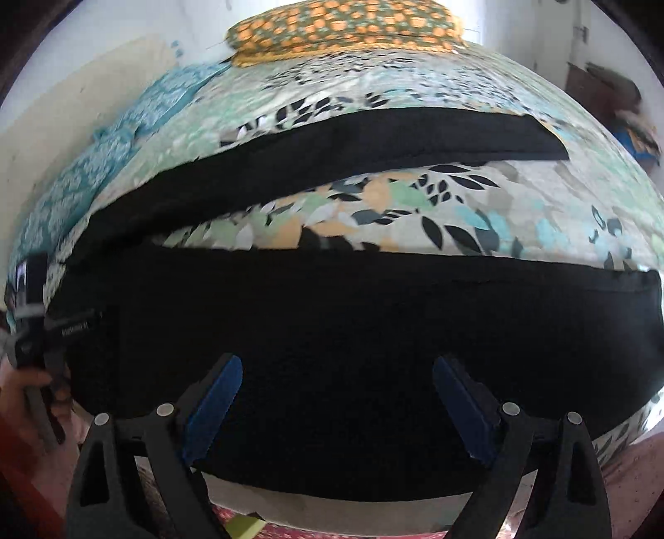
<question>Check: the surface at (502, 183) nearer than 400 millimeters to camera?
Options: Yes | No</question>
<answer>Yes</answer>
<question>Checking: how far is the surface at (437, 295) from my camera right now?
Options: 34 millimeters | 160 millimeters | 16 millimeters | 74 millimeters</question>
<answer>160 millimeters</answer>
<question>Which would the camera see as farther away: the surface at (295, 81) or the surface at (450, 176)?
Options: the surface at (450, 176) | the surface at (295, 81)</question>
<answer>the surface at (295, 81)</answer>
<question>Work out how far the surface at (375, 156) is from the camera's viewpoint.
Options: 477 millimeters | 269 millimeters | 151 millimeters</question>
<answer>269 millimeters</answer>
<question>Which of the surface at (457, 278) and the surface at (123, 305) is at the greater distance from the camera?
Options: the surface at (457, 278) | the surface at (123, 305)</question>
<answer>the surface at (123, 305)</answer>
<question>How far is the surface at (295, 81) to the surface at (123, 305)?
Options: 659 millimeters | 372 millimeters</question>
<answer>659 millimeters</answer>
<question>how far away is the surface at (450, 176) from the surface at (437, 295)
Options: 741 millimeters | 158 millimeters | 342 millimeters</question>
<answer>158 millimeters</answer>
